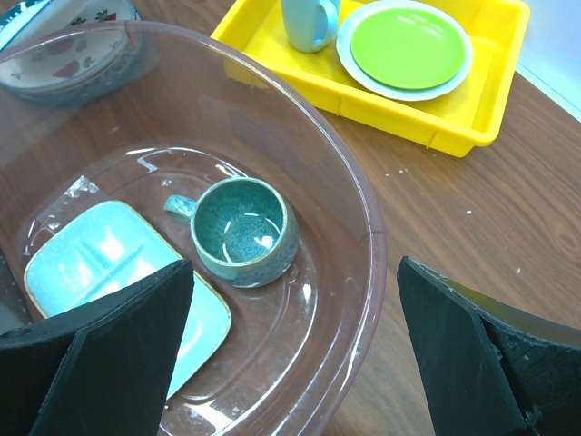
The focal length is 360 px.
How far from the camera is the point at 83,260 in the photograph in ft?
1.286

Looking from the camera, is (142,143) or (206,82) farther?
(142,143)

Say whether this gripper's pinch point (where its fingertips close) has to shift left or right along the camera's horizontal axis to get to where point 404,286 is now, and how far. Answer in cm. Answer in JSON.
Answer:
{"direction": "right", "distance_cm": 4.4}

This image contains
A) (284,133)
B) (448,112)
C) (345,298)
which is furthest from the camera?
(448,112)

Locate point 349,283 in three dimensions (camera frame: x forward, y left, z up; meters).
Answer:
(0.302, -0.044, -0.051)

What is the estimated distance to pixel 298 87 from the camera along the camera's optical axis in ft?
1.488

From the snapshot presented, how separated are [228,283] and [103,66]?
9.97 inches

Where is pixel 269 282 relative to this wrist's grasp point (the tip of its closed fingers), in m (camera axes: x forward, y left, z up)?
(0.219, 0.028, -0.042)

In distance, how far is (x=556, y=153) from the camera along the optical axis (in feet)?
1.526

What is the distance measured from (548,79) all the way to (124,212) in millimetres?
603

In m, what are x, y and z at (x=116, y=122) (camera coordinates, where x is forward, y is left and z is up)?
(0.419, 0.214, 0.120)

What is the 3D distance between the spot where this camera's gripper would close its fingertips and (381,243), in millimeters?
119

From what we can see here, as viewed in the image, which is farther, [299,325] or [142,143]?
[142,143]

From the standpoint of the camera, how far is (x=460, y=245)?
0.418 meters

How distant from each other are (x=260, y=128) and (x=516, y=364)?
331mm

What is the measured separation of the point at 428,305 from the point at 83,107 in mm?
418

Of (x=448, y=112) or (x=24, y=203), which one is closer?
(x=24, y=203)

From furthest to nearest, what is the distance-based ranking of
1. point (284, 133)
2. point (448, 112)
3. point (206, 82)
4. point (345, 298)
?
1. point (448, 112)
2. point (206, 82)
3. point (284, 133)
4. point (345, 298)

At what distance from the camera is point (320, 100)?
463 millimetres

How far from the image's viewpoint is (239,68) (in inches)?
12.63

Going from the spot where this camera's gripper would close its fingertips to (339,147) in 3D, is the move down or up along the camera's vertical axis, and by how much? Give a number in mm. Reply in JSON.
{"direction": "up", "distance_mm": 77}

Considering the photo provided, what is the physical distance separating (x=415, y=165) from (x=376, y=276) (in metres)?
0.261

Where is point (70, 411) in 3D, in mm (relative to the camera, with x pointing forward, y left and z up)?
(71, 46, -38)

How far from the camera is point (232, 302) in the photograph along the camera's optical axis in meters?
0.392

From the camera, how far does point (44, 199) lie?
0.426 meters

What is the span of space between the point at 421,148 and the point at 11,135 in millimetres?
470

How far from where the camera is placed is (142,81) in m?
0.378
